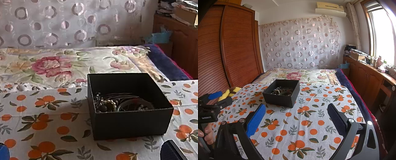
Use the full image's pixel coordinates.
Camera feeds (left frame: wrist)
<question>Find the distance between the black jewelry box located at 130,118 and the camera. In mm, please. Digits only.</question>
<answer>273</answer>
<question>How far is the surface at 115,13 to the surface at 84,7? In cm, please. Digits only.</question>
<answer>37.3</answer>
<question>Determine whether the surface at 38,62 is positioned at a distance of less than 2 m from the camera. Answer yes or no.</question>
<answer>yes</answer>
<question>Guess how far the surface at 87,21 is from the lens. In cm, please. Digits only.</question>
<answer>211.3</answer>
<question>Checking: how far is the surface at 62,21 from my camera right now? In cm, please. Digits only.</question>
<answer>204.0</answer>
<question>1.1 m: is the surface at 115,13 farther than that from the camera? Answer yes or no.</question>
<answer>yes</answer>
